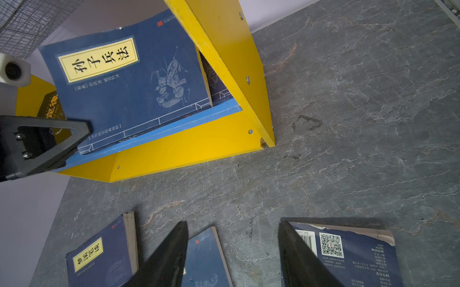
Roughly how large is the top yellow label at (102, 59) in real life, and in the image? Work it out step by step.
Actual size ~ 9.2 cm
Opposite edges: (63, 70), (136, 50)
Size in pixels = sqrt((136 - 63)**2 + (70 - 50)**2) = 76 px
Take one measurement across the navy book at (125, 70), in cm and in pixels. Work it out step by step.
Actual size ~ 12.8 cm
Opposite edges: (111, 30), (148, 131)
Size in pixels = sqrt((148 - 111)**2 + (131 - 30)**2) = 108 px
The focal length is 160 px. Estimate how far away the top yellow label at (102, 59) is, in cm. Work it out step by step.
Distance from the camera = focal length * actual size / size in pixels = 160 * 9.2 / 76 = 19.4 cm
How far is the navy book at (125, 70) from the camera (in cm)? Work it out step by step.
Distance from the camera = focal length * actual size / size in pixels = 160 * 12.8 / 108 = 19.0 cm
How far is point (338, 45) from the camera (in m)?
0.320
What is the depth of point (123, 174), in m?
0.466
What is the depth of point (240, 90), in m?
0.163
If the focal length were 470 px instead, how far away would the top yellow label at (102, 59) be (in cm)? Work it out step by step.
Distance from the camera = focal length * actual size / size in pixels = 470 * 9.2 / 76 = 56.9 cm
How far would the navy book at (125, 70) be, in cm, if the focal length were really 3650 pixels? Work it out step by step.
Distance from the camera = focal length * actual size / size in pixels = 3650 * 12.8 / 108 = 432.6 cm
